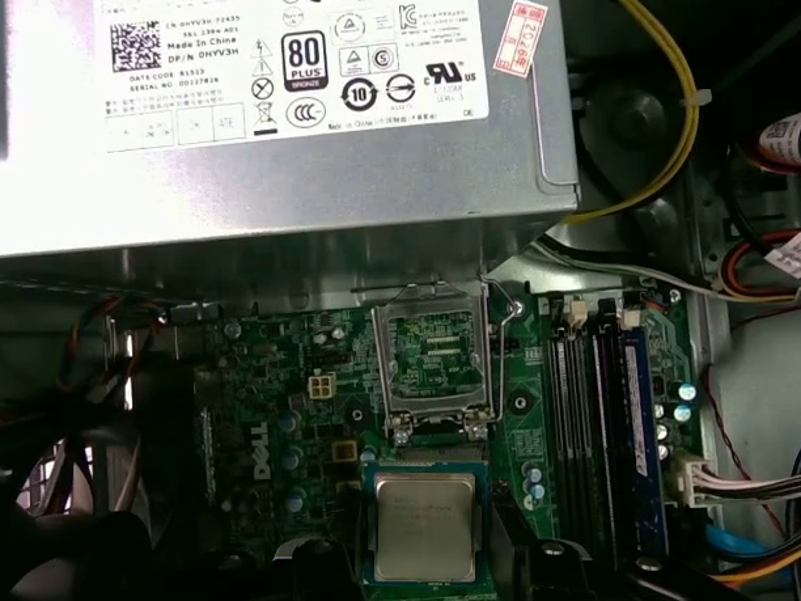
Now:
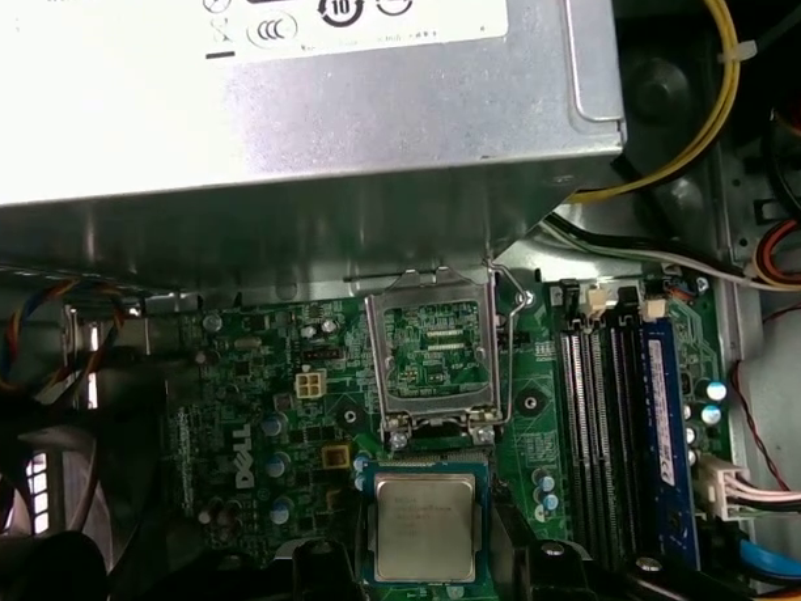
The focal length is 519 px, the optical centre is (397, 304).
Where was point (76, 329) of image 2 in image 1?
[114, 337]
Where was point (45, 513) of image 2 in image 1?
hidden
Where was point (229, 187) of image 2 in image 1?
[272, 235]
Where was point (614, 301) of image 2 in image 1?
[595, 311]
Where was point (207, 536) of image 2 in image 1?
[228, 523]
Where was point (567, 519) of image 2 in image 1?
[553, 507]
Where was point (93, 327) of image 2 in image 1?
[128, 335]
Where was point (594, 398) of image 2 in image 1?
[578, 399]
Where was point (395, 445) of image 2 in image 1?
[398, 441]
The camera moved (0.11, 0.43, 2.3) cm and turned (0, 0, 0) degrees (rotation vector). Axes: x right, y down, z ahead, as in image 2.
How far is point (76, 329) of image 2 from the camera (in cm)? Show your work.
In image 1: (114, 337)
Lens distortion: small
With the camera's turn undone = (114, 337) rotated by (0, 0, 0) degrees = (114, 337)
Parallax in x = 114 − 76 = 38 px
Pixels from centre = 114 − 397 = -283 px
Depth = (focal length × move right − pixels from centre × move ahead) / parallax = (519 × 0.11 − (-283) × 2.3) / 38 = (57.09 − (-650.9)) / 38 = 707.99 / 38 = 18.6 cm
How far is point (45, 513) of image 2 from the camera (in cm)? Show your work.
In image 1: hidden, so can't triangulate
Depth by eye ≈ 16.0 cm
